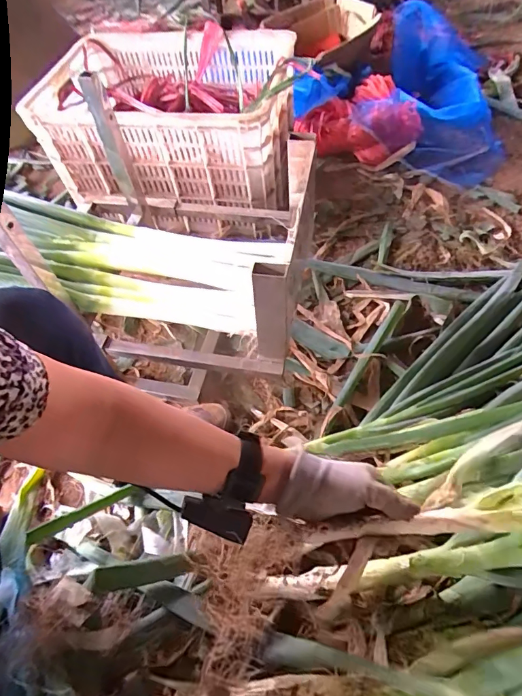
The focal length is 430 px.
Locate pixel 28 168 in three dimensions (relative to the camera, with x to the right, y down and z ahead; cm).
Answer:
(-68.4, -52.8, 126.8)

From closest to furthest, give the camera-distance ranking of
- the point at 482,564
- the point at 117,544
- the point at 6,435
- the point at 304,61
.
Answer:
1. the point at 6,435
2. the point at 482,564
3. the point at 117,544
4. the point at 304,61

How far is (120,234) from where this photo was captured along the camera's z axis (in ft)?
2.405

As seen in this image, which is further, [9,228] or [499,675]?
[9,228]

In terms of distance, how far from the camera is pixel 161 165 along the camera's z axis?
863 millimetres

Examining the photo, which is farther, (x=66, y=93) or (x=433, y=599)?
(x=66, y=93)

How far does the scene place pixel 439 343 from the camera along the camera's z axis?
778 millimetres

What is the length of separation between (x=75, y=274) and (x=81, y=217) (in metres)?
0.124

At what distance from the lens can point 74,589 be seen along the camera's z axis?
1.654 ft

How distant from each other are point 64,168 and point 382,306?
28.96 inches

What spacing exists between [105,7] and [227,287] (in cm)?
178.9

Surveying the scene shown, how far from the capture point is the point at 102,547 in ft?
2.134

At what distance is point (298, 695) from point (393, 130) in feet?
3.510

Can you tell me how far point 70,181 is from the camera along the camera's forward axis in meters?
0.952

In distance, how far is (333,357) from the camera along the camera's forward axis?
0.808 meters

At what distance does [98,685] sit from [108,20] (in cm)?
220.0

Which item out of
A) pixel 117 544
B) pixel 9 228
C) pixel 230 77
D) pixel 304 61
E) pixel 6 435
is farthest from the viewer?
pixel 230 77

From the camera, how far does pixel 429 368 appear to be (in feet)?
2.452

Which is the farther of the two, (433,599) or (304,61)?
(304,61)

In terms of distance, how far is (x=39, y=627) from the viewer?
0.495m

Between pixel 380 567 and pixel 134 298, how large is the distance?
479 mm

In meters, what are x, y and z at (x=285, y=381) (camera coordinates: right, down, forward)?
(0.046, 0.062, 0.791)

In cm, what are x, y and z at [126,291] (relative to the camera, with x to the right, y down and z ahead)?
(-20.5, -8.6, 65.6)
